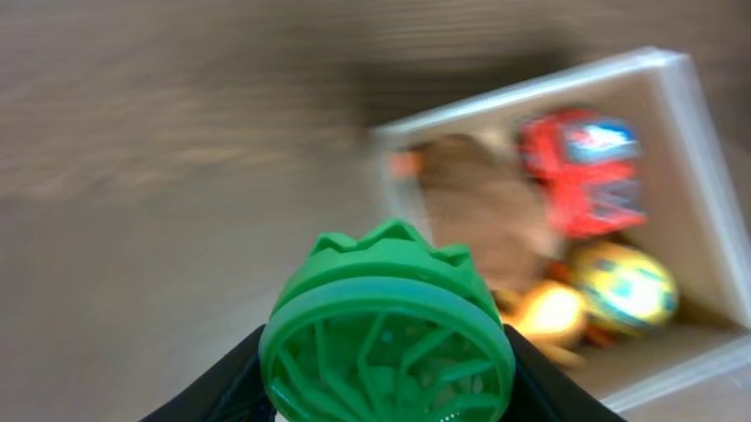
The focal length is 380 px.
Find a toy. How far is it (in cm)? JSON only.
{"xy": [577, 144], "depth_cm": 25.5}
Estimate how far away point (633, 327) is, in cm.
24.9
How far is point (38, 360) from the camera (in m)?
0.273
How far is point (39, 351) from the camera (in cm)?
27.4
